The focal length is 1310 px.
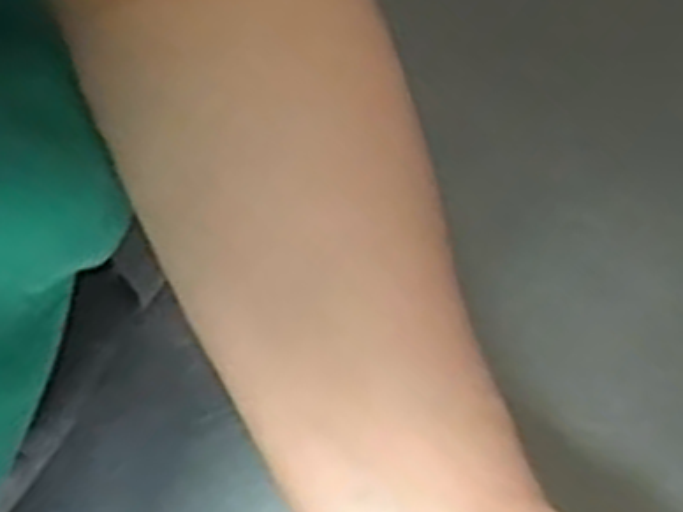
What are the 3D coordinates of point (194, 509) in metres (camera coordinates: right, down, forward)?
(-0.052, 0.092, 0.487)

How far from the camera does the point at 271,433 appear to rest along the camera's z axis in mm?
323

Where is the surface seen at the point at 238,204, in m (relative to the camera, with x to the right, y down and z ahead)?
(-0.023, -0.012, 0.327)

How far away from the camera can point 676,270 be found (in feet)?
1.626

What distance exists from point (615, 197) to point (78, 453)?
224 millimetres

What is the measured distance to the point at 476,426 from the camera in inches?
12.36

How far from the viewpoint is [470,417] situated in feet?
1.031

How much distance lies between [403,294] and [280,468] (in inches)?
2.03

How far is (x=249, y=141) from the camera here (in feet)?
1.082

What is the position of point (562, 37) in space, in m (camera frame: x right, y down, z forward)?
(0.090, -0.089, 0.539)

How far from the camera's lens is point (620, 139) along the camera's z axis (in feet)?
1.724

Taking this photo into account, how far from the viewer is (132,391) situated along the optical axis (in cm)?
50.6

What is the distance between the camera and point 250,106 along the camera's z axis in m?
0.330

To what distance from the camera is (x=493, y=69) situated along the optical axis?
53.1cm
